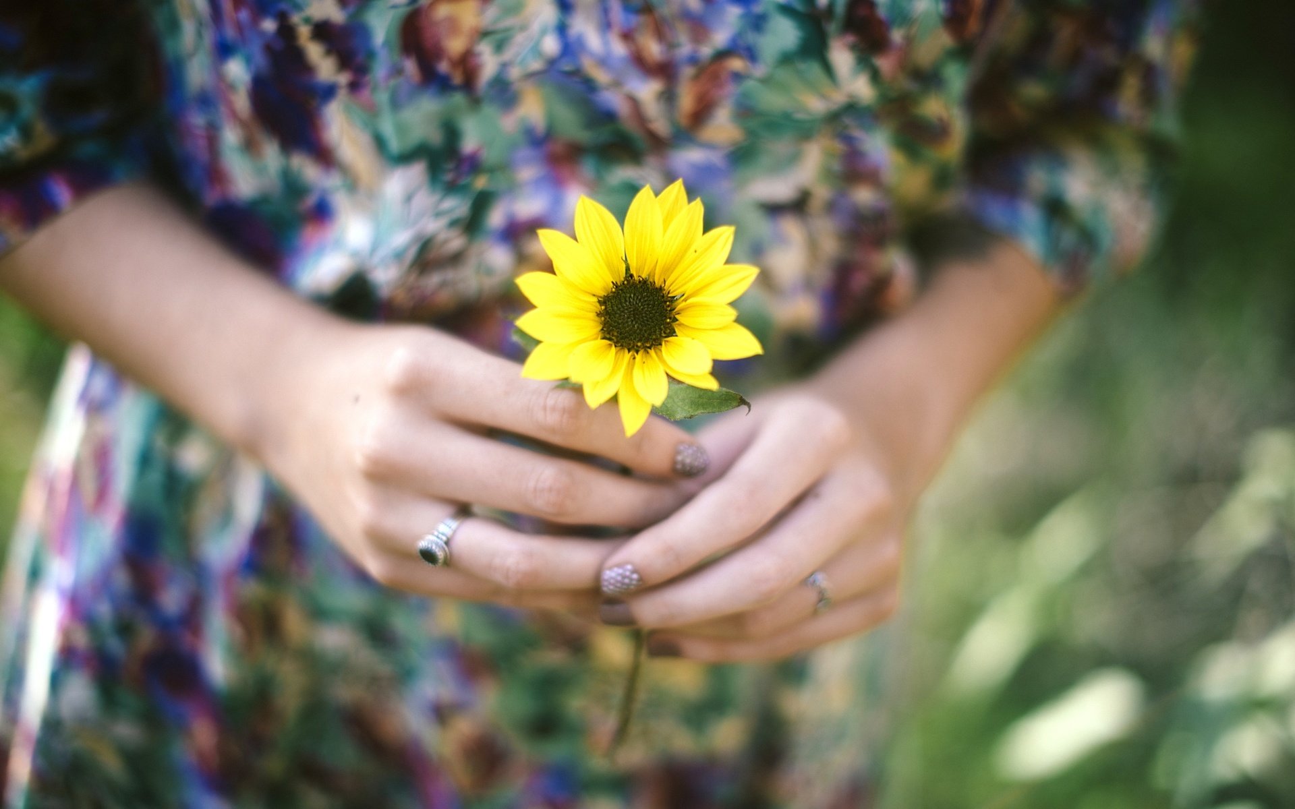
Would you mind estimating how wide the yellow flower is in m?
0.062 m
